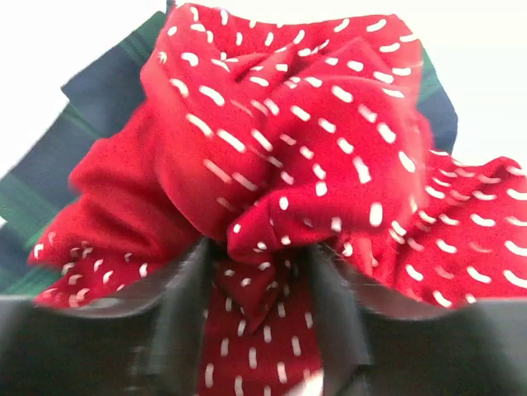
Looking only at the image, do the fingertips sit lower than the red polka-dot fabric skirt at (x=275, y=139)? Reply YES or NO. YES.
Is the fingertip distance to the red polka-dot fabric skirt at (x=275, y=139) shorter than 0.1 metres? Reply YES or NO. YES.
